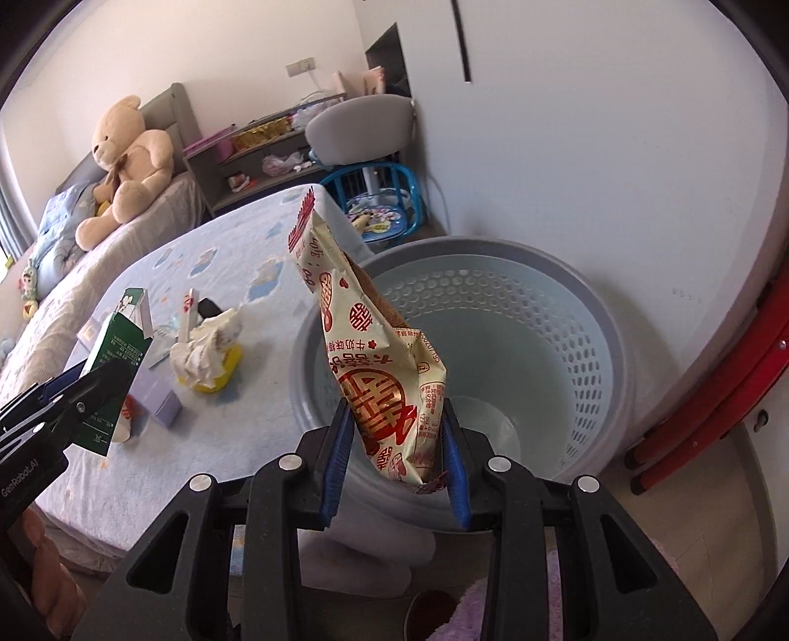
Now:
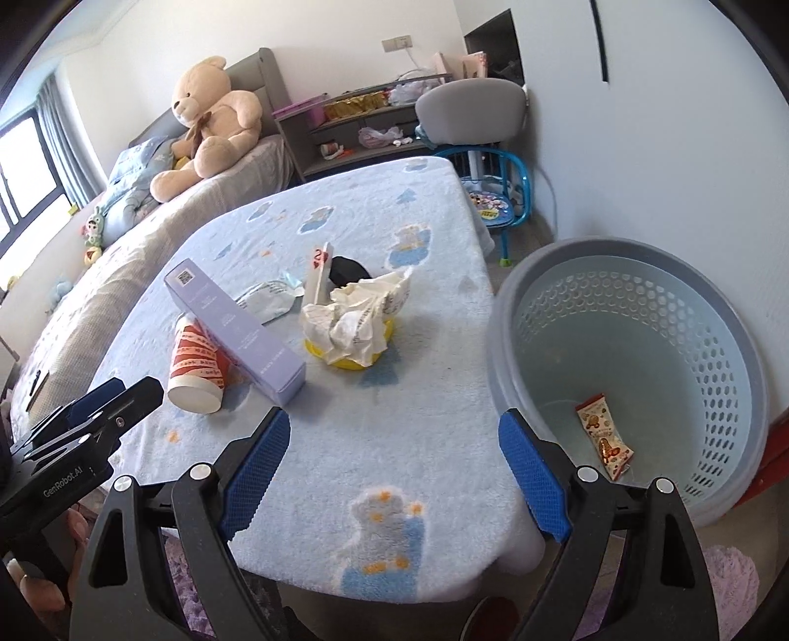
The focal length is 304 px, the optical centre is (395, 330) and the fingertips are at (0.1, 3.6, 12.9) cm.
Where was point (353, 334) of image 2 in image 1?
[197, 364]
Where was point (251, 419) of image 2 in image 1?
[149, 441]
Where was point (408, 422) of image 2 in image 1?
[244, 429]
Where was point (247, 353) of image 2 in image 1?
[134, 387]
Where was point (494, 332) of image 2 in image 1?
[295, 348]
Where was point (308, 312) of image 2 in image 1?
[173, 350]
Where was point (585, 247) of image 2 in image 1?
[419, 251]
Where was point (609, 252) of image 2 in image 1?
[449, 251]
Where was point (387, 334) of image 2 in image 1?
[230, 360]
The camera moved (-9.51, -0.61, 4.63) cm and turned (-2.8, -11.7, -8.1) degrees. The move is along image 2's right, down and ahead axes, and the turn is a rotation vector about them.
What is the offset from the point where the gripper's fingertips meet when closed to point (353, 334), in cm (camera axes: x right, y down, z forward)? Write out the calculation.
Same point in image 1: (197, 364)
Lens distortion: too large to triangulate
Estimated depth ≈ 20.4 cm
Right of the camera = (x - centre x) * depth / focal length = (353 - 395) * 20.4 / 304 = -2.8 cm
Down from the camera = (y - centre y) * depth / focal length = (334 - 330) * 20.4 / 304 = 0.3 cm
Offset = (right, down, depth) - fingertips = (-2.8, 0.3, 20.4) - (0.1, 3.6, 12.9) = (-2.9, -3.3, 7.5) cm
Between the fingers? no
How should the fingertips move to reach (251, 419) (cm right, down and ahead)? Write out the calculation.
Same point in image 1: (149, 441)
Lens distortion: too large to triangulate
Estimated depth ≈ 22.8 cm
Right of the camera ≈ -12.1 cm
Down from the camera ≈ 7.5 cm
Offset = (right, down, depth) - fingertips = (-12.1, 7.5, 22.8) - (0.1, 3.6, 12.9) = (-12.2, 3.9, 9.9) cm
Between the fingers? no
